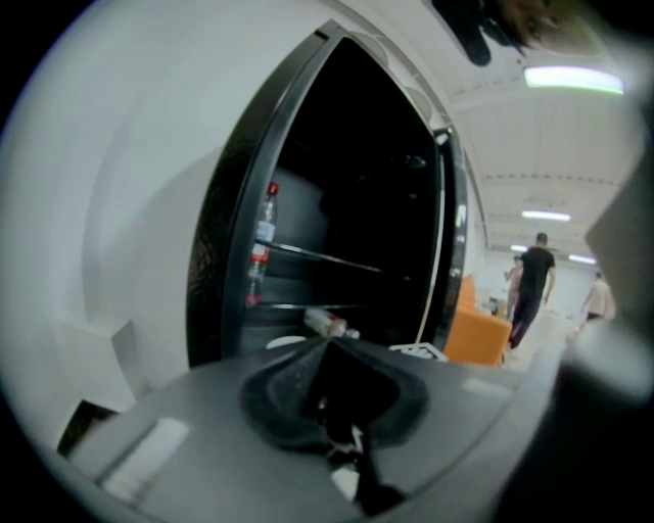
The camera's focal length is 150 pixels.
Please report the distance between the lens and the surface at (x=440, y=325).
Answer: 26.2 cm
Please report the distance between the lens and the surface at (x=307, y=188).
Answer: 44.3 cm
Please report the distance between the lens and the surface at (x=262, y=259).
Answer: 33.4 cm
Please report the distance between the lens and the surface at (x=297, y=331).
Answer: 45.5 cm
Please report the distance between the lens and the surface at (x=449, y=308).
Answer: 26.1 cm
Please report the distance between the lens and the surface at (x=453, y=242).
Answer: 26.4 cm
